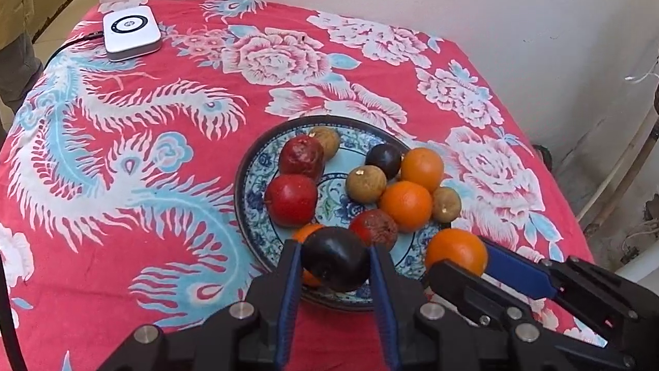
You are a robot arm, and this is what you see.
### What gripper opening do I need for the dark fruit @ (335, 255)? Reply in plain English.
In reality, the dark fruit @ (335, 255) is 2.7 cm wide.

### So how far is the blue-patterned plate @ (263, 236) from the dark fruit @ (335, 255)? Reply in plain English.
Taking depth into account, the blue-patterned plate @ (263, 236) and the dark fruit @ (335, 255) are 7.8 cm apart.

### What depth does the camera see the smooth round orange @ (459, 246) at? Reply in plain English.
The smooth round orange @ (459, 246) lies at roughly 14.5 cm from the camera.

### which one closer to camera, the dark fruit @ (335, 255) or the blue-patterned plate @ (263, 236)? Reply in plain English.
In this photo, of the dark fruit @ (335, 255) and the blue-patterned plate @ (263, 236), the one closer to the camera is the dark fruit.

